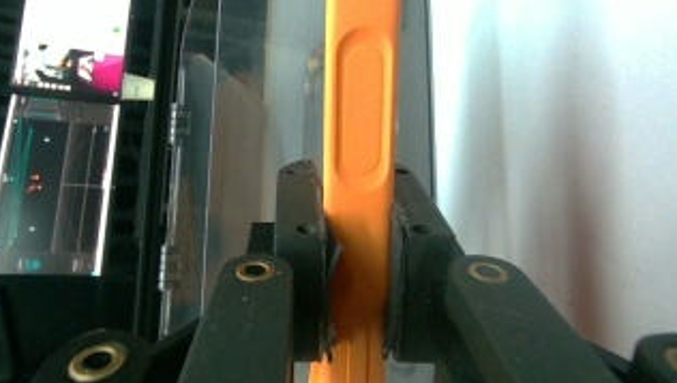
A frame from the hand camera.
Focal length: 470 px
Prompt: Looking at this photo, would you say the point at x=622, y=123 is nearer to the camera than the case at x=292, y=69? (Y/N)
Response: Y

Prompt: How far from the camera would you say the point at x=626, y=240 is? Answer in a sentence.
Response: The distance from the camera to the point at x=626, y=240 is 0.134m.

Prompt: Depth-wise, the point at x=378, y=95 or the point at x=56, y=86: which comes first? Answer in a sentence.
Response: Out of the point at x=378, y=95 and the point at x=56, y=86, closest to the camera is the point at x=378, y=95.

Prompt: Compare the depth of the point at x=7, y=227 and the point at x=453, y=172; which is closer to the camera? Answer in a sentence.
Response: Looking at the point at x=7, y=227 and the point at x=453, y=172, what sits nearer the lens is the point at x=453, y=172.

